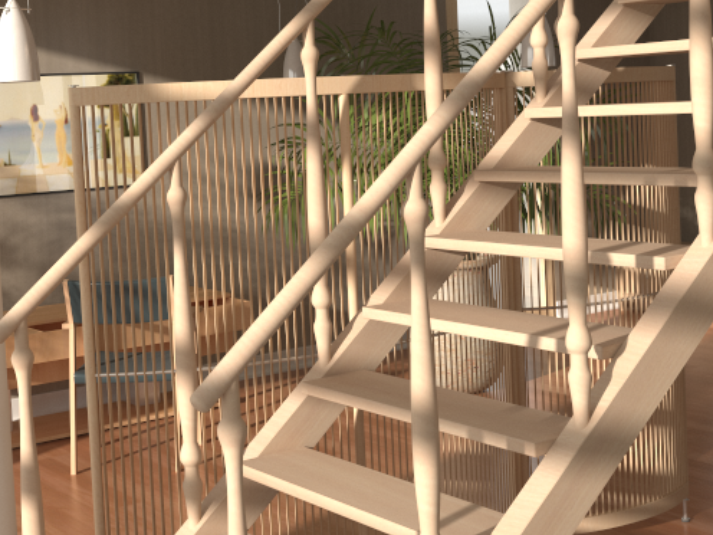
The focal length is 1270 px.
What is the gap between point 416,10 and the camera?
8.08 metres

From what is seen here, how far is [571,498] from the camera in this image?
2.64 m

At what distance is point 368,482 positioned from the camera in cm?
303

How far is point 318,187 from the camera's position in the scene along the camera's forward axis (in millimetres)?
3349

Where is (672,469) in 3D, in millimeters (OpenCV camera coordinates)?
(1105, 704, 4553)

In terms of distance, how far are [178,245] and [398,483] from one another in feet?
2.56

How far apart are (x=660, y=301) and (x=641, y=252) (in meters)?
0.18

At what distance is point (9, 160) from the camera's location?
21.5ft

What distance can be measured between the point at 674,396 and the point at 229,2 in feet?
12.6

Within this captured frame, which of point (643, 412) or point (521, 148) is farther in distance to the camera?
point (521, 148)

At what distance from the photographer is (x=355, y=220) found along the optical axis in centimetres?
228

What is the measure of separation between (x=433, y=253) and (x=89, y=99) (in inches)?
40.8

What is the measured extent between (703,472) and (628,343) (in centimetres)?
271

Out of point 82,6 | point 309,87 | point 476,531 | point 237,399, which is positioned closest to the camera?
point 237,399

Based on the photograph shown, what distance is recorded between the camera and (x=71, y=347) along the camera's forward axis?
18.6 feet

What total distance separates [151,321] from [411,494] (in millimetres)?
932

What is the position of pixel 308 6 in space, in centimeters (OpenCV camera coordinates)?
(-13, -68, 330)

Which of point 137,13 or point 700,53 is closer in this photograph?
point 700,53

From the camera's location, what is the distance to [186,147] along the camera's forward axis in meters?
3.11

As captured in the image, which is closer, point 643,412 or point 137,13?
point 643,412

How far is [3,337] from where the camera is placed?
2.87 metres

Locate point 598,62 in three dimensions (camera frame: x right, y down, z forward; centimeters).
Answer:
(75, -64, 393)

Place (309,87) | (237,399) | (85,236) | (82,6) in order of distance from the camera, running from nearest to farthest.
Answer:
(237,399) → (85,236) → (309,87) → (82,6)
